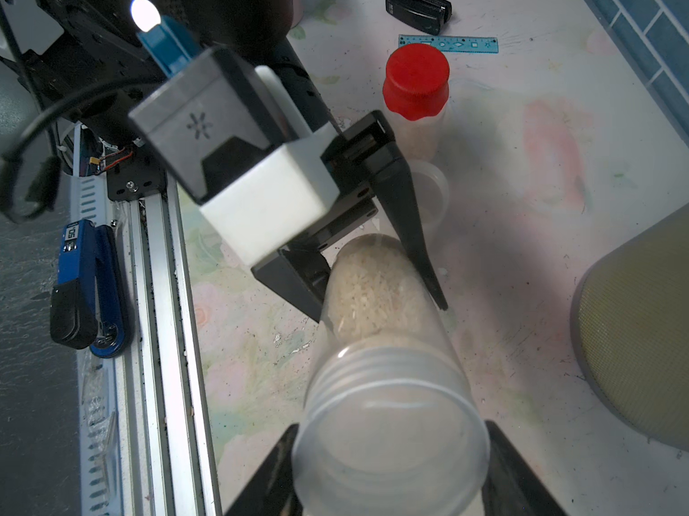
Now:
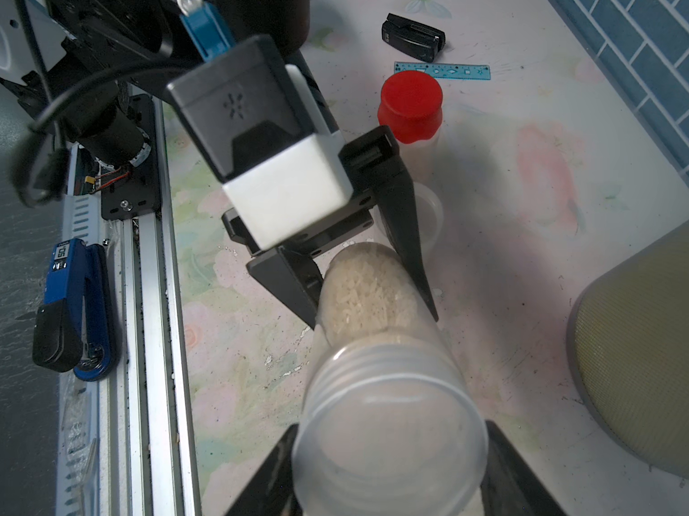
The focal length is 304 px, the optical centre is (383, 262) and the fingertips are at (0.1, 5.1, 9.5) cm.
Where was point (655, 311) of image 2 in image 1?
[659, 288]
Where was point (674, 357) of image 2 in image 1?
[677, 333]
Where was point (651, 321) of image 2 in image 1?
[655, 298]
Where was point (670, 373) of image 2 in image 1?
[672, 348]
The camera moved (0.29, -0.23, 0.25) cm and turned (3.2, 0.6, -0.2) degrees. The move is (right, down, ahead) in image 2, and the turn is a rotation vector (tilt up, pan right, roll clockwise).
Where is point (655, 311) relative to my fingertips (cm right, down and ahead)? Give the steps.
In image 1: (659, 288)
Lens distortion: small
Corrected for the turn = (659, 288) rotated by (-3.2, -0.6, 0.2) degrees = (655, 306)
Disparity in y = 306 - 311 = -5 px, too small to triangulate
Estimated depth ≈ 23.8 cm
Right of the camera ≈ 21.4 cm
Down from the camera ≈ 3.5 cm
Offset = (right, down, depth) - fingertips = (21.4, 3.5, 23.8) - (0.1, 5.1, 9.5) = (21.3, -1.6, 14.3) cm
If I closed now, would that point be between the fingertips? no
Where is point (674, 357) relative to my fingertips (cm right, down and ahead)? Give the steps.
In image 1: (677, 333)
Lens distortion: small
Corrected for the turn = (677, 333) rotated by (-3.2, -0.6, 0.2) degrees = (675, 351)
Disparity in y = 351 - 357 = -6 px, too small to triangulate
Estimated depth ≈ 22.0 cm
Right of the camera ≈ 21.2 cm
Down from the camera ≈ 6.4 cm
Offset = (right, down, depth) - fingertips = (21.2, 6.4, 22.0) - (0.1, 5.1, 9.5) = (21.1, 1.3, 12.5) cm
If I closed now, would that point be between the fingertips? no
